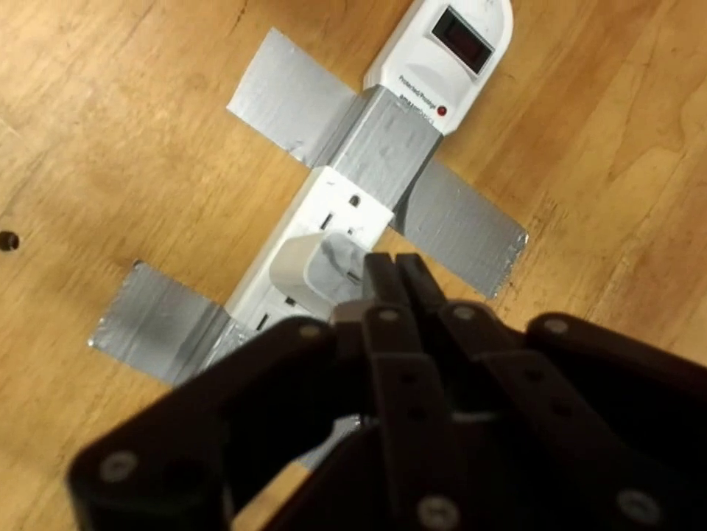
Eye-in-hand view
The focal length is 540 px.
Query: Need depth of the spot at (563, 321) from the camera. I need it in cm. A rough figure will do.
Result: Somewhere near 13 centimeters.
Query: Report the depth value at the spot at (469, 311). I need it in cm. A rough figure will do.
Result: The depth is 13 centimeters.
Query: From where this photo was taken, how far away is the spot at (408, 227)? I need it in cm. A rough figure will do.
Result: Estimated at 30 centimeters.
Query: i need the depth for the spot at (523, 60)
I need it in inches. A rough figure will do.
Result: 13 inches.
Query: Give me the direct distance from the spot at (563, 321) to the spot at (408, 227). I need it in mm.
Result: Somewhere around 180 millimeters.
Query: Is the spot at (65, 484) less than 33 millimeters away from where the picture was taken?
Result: no
